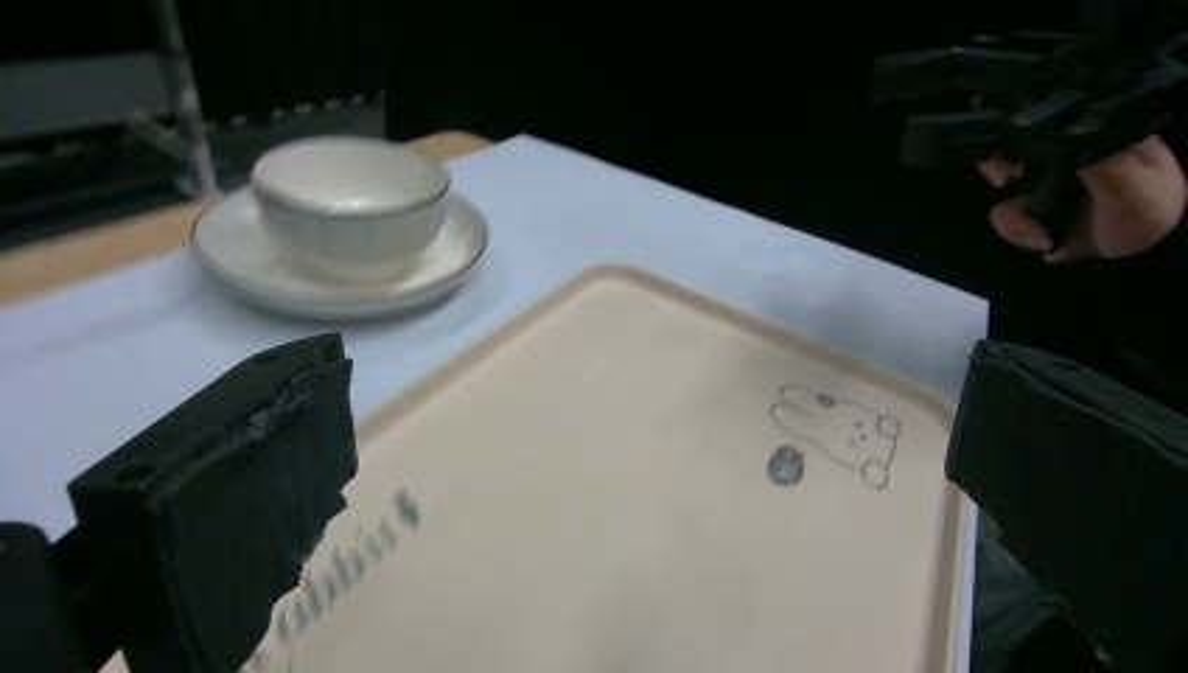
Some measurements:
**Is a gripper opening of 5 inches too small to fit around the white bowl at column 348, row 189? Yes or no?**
no

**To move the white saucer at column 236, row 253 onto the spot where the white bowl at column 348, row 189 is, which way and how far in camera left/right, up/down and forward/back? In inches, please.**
right: 2.3, up: 1.9, forward: 1.2

